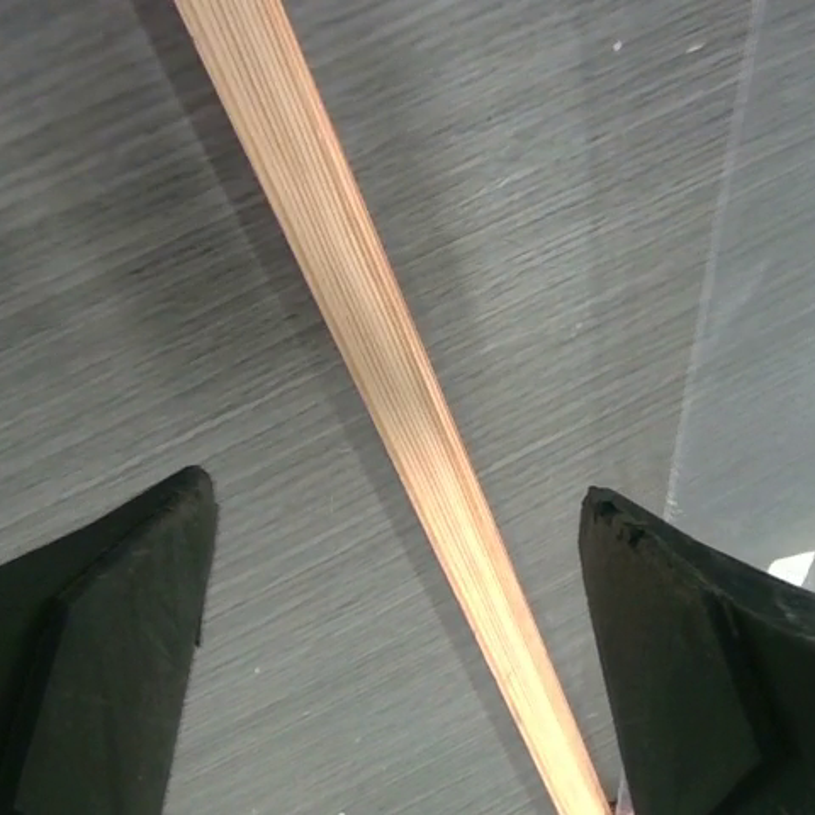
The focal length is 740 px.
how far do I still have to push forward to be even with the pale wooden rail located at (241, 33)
Approx. 62 mm

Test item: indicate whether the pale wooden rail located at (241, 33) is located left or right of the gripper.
Left

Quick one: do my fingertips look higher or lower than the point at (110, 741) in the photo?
Higher

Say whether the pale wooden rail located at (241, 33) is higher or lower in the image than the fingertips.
Higher

